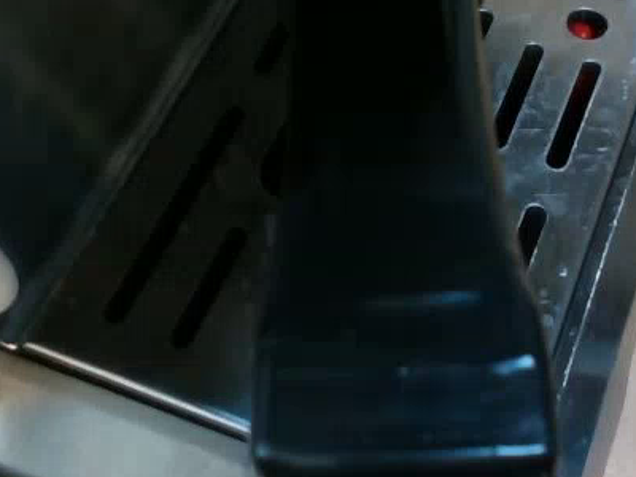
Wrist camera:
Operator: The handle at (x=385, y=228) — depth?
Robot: 8.9 centimeters.
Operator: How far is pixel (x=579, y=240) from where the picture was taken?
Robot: 22.6 centimeters.
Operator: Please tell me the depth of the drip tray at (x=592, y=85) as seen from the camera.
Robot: 25.4 centimeters.
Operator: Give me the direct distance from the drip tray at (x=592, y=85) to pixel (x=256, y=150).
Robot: 9.0 centimeters.
